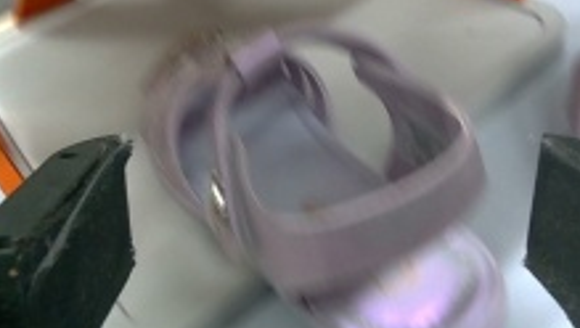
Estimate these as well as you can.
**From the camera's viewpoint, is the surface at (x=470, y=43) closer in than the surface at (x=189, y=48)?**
yes

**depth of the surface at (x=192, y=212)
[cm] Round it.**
I'd say 23 centimetres.

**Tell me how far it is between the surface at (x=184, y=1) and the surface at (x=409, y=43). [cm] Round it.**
It's about 15 centimetres.

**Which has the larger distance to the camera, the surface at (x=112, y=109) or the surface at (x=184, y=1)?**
The surface at (x=184, y=1) is further.

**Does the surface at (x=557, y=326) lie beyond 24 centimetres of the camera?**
no

